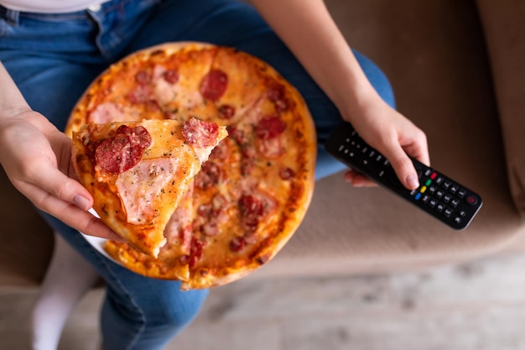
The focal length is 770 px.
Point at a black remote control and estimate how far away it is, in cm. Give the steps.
Pixel: (430, 180)
Opposite edges: (328, 139), (474, 215)
Span in the image = sqrt((474 - 328)^2 + (215 - 139)^2) = 165 px
Real span: about 19.0 cm
Depth = focal length * real span / span in the image = 770 * 19.0 / 165 = 88.7 cm
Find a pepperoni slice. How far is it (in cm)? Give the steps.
Pixel: (122, 149)
Opposite edges: (98, 165), (147, 132)
Span in the image = sqrt((147 - 98)^2 + (165 - 132)^2) = 59 px
Real span: about 6.0 cm
Depth = focal length * real span / span in the image = 770 * 6.0 / 59 = 78.3 cm
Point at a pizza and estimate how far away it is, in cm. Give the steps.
Pixel: (232, 171)
Opposite edges: (174, 44), (256, 267)
Span in the image = sqrt((256 - 174)^2 + (267 - 44)^2) = 238 px
Real span: about 29.2 cm
Depth = focal length * real span / span in the image = 770 * 29.2 / 238 = 94.5 cm
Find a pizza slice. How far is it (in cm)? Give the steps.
Pixel: (141, 173)
Opposite edges: (94, 208), (213, 122)
Span in the image = sqrt((213 - 94)^2 + (208 - 122)^2) = 147 px
Real span: about 15.0 cm
Depth = focal length * real span / span in the image = 770 * 15.0 / 147 = 78.6 cm
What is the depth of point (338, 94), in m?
0.93
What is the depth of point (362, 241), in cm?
103.9
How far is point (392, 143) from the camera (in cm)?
87.4
